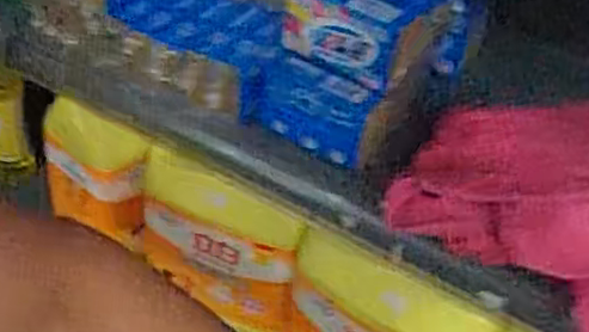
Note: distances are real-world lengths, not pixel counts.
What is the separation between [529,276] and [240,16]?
345mm

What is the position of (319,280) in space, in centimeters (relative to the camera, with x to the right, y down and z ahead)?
(2.4, 11.4, 81.1)

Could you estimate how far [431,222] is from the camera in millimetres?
602

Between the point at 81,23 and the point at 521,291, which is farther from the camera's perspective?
the point at 81,23

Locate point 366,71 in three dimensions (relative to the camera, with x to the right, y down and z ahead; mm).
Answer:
(59, -80, 671)

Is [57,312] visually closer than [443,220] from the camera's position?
Yes

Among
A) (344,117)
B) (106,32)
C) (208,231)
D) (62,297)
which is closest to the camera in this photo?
(62,297)

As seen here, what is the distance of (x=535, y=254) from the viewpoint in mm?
589

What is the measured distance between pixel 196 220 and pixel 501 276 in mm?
356

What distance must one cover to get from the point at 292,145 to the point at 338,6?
0.13 metres

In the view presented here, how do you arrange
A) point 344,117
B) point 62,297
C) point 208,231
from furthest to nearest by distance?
point 208,231
point 344,117
point 62,297

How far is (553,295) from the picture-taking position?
1.980 feet

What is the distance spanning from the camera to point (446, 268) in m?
0.64

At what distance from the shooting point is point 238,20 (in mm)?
749

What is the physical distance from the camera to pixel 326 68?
69.5 centimetres

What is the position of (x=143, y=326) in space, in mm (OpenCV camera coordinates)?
(-67, 72, 350)

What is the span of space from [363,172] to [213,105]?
15.5 centimetres

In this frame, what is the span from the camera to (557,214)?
0.60 m

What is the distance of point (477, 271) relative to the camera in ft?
2.04

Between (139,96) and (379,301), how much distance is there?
305 millimetres

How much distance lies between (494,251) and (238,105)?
0.27 meters

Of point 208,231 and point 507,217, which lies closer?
point 507,217

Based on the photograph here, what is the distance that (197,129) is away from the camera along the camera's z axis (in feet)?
2.48
